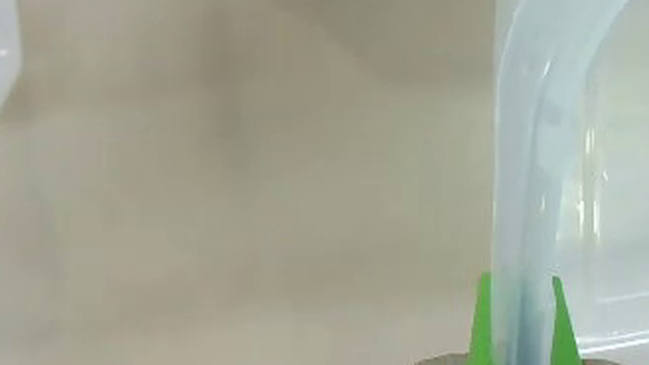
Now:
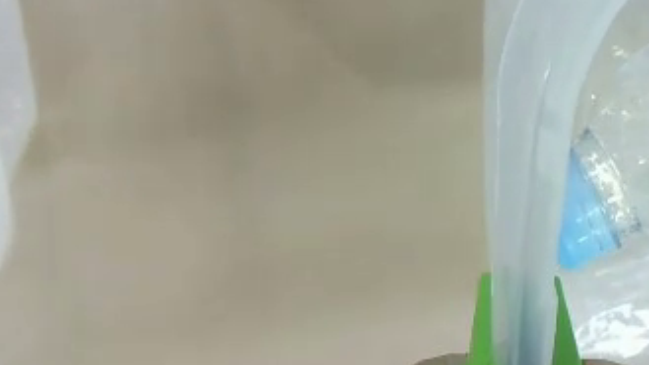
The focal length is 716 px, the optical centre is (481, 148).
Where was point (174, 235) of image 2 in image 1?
[155, 199]
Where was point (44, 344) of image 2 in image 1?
[16, 308]
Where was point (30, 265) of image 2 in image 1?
[5, 224]
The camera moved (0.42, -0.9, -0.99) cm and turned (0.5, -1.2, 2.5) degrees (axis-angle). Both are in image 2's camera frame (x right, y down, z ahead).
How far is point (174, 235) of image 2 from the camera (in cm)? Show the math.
Match in image 1: (155, 199)
Lens distortion: too large to triangulate
Depth ≈ 31.5 cm
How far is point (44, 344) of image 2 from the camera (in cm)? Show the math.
Match in image 1: (16, 308)
Lens distortion: too large to triangulate
Depth ≈ 32.2 cm
